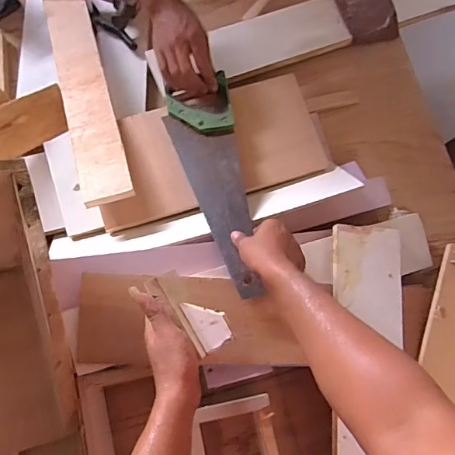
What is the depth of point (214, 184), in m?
0.696
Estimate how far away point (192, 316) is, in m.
0.525
